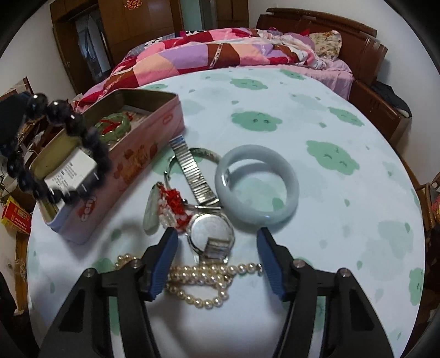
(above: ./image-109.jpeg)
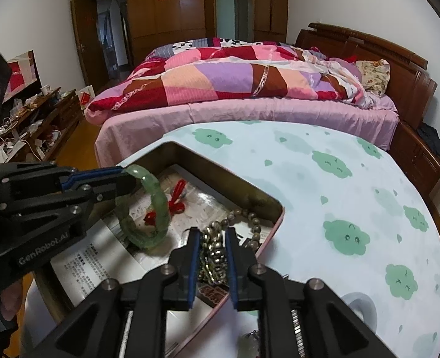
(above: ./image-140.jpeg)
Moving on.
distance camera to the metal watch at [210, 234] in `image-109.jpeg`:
118 millimeters
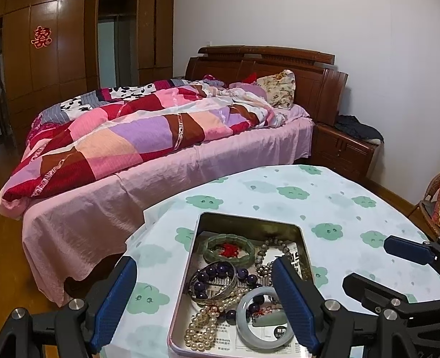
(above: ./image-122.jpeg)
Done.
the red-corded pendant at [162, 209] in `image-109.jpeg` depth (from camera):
135 millimeters
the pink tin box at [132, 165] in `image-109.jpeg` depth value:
151 millimeters
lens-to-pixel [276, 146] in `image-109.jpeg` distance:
171 millimeters
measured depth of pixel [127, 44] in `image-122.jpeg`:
2767 millimeters
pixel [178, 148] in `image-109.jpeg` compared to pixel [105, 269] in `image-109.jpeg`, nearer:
Pixel [105, 269] in `image-109.jpeg`
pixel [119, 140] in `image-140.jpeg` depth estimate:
693 millimeters
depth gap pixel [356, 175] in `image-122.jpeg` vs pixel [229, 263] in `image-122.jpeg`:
1163 millimeters
